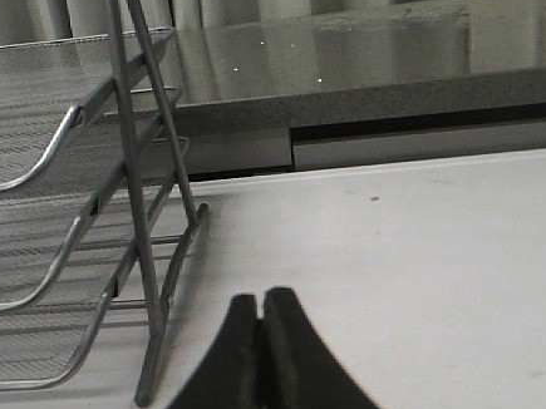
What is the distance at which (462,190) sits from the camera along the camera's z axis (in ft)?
2.057

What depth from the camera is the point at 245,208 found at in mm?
639

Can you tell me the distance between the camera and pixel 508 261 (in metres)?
0.503

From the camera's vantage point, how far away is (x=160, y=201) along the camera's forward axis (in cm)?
50.7

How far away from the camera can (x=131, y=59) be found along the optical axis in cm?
44.7

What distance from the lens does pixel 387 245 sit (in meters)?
0.546

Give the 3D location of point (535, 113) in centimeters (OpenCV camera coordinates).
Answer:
(28.8, -10.1, 68.7)

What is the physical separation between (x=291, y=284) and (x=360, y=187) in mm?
186

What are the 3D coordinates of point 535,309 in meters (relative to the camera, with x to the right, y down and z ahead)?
(0.183, 0.073, 0.445)

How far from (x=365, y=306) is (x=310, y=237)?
0.387ft

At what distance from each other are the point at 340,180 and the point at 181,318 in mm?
270

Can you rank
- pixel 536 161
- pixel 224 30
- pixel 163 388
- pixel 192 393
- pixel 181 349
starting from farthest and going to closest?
pixel 224 30 > pixel 536 161 > pixel 181 349 > pixel 163 388 > pixel 192 393

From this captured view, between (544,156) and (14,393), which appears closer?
(14,393)

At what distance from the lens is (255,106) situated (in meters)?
0.677

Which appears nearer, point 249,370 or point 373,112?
point 249,370

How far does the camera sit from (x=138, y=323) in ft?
1.577

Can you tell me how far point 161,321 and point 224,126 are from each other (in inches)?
11.82

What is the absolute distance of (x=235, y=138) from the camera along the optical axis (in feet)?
2.305

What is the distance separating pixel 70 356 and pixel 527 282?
12.92 inches

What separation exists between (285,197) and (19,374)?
0.343 metres

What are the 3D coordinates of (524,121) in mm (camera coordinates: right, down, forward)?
(275, -92, 686)

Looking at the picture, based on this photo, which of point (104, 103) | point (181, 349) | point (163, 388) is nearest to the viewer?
point (104, 103)

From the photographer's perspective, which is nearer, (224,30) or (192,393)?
(192,393)
